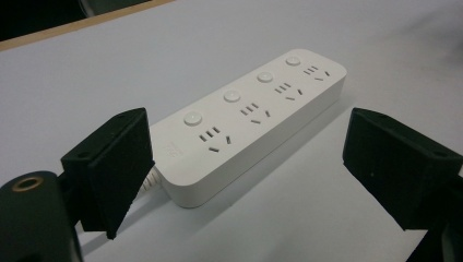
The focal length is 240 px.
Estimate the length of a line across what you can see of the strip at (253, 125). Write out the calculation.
Actual size ≈ 7.6 cm
Opposite edges: (229, 83), (269, 153)
Size in the image = √((269 - 229)² + (153 - 83)²) = 81 px
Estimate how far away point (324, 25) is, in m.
0.376
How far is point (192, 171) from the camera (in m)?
0.160
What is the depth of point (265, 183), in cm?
18.4
